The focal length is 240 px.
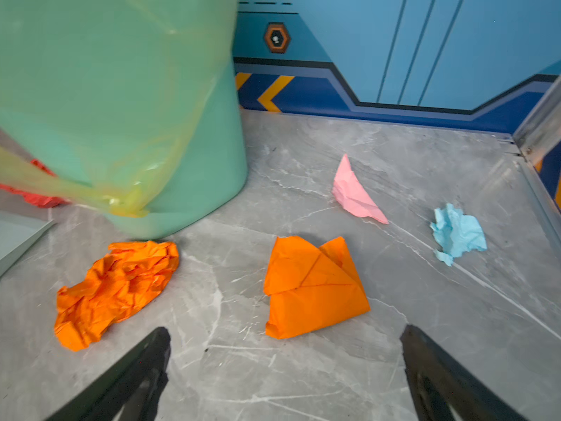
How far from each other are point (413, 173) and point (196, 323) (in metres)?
0.346

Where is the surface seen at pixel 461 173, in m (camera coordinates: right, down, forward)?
(0.272, -0.053, 0.348)

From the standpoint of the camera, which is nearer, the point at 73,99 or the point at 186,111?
the point at 73,99

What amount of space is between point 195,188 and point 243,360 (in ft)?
0.574

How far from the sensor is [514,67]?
350 mm

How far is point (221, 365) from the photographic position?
230mm

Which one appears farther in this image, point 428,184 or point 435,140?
point 435,140

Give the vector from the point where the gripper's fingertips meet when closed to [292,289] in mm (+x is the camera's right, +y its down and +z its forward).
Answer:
(11, 27, 146)

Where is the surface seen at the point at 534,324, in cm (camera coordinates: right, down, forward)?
(25.2, 10.6, 23.3)

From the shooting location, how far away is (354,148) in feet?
1.279

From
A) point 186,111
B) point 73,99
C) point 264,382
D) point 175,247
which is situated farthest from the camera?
point 175,247

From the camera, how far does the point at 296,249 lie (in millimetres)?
261

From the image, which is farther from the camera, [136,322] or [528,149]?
[528,149]

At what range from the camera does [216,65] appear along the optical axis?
189 millimetres

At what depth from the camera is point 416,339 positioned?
0.276 ft

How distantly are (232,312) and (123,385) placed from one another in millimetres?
191

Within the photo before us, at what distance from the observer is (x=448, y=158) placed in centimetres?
36.6

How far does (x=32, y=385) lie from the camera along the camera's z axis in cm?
23.0

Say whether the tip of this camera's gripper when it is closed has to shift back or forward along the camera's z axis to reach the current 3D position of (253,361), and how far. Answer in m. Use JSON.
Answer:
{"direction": "forward", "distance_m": 0.134}

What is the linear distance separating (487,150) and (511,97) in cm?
9.9

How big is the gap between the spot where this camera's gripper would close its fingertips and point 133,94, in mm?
154

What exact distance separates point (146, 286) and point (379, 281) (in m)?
0.256

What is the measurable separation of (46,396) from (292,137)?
1.349 feet

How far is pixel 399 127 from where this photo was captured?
414mm

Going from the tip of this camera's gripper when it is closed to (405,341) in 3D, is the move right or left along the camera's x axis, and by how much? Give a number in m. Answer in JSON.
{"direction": "right", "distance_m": 0.048}

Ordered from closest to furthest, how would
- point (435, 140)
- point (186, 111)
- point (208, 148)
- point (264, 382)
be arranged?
point (186, 111) < point (264, 382) < point (208, 148) < point (435, 140)

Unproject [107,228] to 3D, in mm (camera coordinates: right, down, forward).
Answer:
(-234, 22, 326)
